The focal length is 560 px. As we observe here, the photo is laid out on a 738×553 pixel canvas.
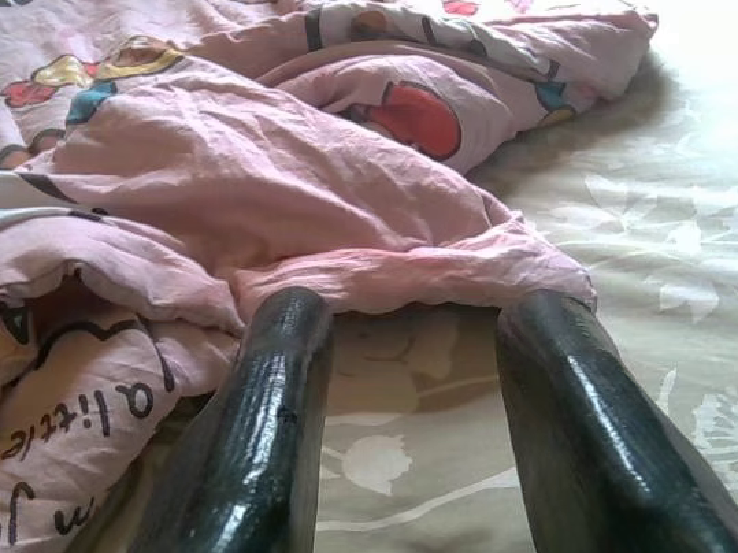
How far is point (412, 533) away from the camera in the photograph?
0.672 feet

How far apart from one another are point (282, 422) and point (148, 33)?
0.603 meters

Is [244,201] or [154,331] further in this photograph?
[244,201]

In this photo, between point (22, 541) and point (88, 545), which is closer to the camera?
point (22, 541)

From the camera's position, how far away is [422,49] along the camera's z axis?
0.374 m

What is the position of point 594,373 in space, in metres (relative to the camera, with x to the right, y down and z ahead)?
(0.029, 0.012, 0.070)

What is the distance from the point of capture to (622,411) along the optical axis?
0.063 m

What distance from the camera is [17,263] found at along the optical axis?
0.213 metres

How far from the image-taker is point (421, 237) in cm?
27.9

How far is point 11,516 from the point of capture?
189mm

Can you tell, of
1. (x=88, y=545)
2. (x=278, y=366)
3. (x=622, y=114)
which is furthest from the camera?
(x=622, y=114)

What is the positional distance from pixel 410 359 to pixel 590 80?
11.53 inches

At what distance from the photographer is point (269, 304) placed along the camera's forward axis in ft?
0.324

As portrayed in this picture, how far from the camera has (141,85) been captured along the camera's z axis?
33.0 cm

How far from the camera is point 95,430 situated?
206 mm

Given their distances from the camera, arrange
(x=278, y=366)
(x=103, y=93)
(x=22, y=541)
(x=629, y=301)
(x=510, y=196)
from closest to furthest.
(x=278, y=366)
(x=22, y=541)
(x=629, y=301)
(x=103, y=93)
(x=510, y=196)

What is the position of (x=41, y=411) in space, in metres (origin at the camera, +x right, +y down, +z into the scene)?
(-0.128, 0.053, 0.213)

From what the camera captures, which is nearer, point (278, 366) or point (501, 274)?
point (278, 366)

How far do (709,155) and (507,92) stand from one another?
16.3 centimetres

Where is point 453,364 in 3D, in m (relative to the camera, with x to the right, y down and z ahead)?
(0.041, 0.043, 0.262)

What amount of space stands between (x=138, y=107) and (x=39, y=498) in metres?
0.212

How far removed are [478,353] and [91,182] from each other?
22.7 centimetres

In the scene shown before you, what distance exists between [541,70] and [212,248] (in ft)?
0.889
